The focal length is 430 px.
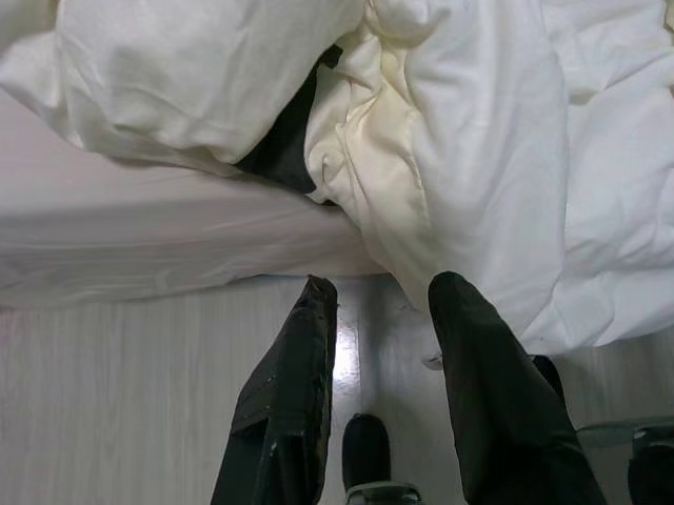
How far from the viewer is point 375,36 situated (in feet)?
0.559

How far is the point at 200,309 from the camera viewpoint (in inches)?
25.16

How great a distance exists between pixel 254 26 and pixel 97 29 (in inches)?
1.82

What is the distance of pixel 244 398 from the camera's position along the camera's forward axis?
0.072 meters

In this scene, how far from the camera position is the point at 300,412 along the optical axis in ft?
0.208

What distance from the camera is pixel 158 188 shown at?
22.5 cm

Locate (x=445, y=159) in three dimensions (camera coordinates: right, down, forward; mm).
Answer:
(35, -31, 143)

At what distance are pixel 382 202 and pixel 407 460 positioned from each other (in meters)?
0.537

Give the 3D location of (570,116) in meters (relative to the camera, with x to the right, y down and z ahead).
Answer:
(0.090, -0.054, 0.167)

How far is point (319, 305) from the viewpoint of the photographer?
3.56 inches

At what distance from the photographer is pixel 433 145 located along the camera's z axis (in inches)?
5.87

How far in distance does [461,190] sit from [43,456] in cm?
75.7

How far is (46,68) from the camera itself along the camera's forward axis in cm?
17.4

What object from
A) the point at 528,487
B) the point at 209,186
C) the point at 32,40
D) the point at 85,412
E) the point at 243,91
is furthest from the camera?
the point at 85,412

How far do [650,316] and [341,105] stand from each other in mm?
195

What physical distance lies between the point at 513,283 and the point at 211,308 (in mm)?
548

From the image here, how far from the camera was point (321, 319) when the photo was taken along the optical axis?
0.086 meters

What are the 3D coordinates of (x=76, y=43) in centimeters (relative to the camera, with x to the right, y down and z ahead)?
(-8.3, -6.5, 13.1)

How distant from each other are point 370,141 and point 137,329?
0.583m

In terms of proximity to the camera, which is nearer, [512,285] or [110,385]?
[512,285]

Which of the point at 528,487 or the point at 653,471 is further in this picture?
the point at 653,471

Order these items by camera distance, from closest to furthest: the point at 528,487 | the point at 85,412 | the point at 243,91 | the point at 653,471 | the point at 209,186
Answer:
the point at 528,487
the point at 243,91
the point at 209,186
the point at 653,471
the point at 85,412

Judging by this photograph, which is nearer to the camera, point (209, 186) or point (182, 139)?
point (182, 139)
